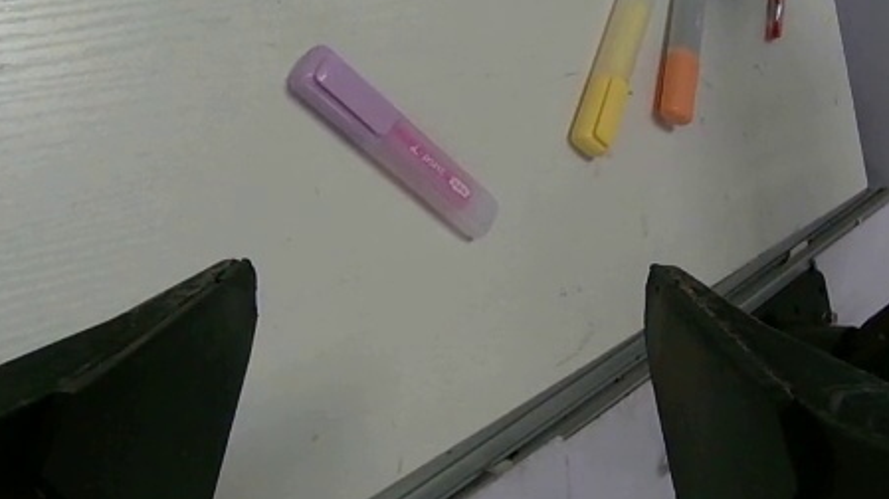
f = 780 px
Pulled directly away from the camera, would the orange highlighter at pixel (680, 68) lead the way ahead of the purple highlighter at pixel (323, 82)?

yes

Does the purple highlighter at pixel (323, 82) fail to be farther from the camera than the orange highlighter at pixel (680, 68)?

yes

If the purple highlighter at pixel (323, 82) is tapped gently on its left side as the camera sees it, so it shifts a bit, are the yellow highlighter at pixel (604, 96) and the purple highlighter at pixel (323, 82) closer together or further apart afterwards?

closer together

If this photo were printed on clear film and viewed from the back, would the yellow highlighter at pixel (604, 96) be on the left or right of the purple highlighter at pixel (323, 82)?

left

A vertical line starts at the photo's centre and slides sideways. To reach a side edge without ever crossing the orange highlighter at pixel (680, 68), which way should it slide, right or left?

left

